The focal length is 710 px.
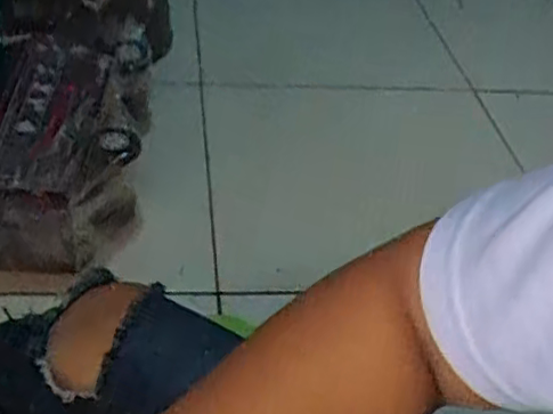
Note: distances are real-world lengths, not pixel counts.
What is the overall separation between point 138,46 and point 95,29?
0.066 m

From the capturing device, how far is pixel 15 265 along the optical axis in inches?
26.56

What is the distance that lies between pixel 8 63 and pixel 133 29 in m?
0.160

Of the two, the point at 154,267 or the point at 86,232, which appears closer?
the point at 86,232

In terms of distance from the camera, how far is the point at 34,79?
0.737 meters

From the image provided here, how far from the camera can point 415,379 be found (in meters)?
0.306

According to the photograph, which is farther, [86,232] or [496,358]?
[86,232]

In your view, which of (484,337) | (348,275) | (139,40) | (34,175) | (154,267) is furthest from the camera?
(154,267)

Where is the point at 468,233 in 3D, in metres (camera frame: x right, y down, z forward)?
(0.073, 0.010, 0.275)

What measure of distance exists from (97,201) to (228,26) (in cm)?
40.4

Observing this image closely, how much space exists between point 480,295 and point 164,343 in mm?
212

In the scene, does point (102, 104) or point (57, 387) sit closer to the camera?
point (57, 387)

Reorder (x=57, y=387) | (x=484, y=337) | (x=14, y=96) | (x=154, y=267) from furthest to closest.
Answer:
(x=154, y=267), (x=14, y=96), (x=57, y=387), (x=484, y=337)

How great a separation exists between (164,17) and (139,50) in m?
0.150

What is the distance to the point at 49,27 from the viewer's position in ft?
2.547

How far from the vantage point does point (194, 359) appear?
41.4 centimetres

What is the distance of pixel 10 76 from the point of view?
72.6cm

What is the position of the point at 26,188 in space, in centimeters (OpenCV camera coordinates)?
(-22.5, -1.6, 63.0)

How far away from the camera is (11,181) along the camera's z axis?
62.4cm

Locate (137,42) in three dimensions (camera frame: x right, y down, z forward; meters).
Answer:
(-0.162, -0.191, 0.825)

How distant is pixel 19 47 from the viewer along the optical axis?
2.500 feet

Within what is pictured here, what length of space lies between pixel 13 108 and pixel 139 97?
20.7 centimetres

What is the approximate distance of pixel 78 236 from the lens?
668 mm
